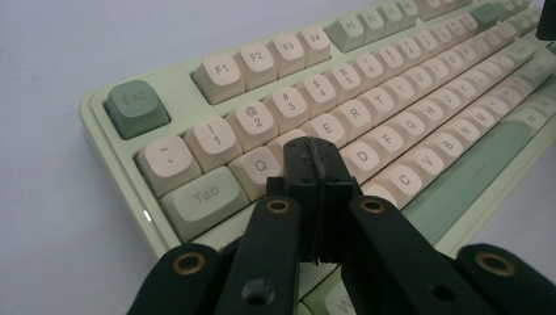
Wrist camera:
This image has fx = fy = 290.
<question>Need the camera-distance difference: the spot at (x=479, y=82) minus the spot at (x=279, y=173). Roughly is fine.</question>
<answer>64 millimeters</answer>
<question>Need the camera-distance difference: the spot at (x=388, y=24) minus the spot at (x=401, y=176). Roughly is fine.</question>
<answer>50 millimeters</answer>
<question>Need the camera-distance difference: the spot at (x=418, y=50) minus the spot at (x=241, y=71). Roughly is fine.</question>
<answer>40 millimeters</answer>
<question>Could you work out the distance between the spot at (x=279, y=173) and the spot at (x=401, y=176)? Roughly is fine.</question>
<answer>56 millimeters</answer>
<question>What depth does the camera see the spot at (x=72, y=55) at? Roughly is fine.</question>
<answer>158 millimeters</answer>
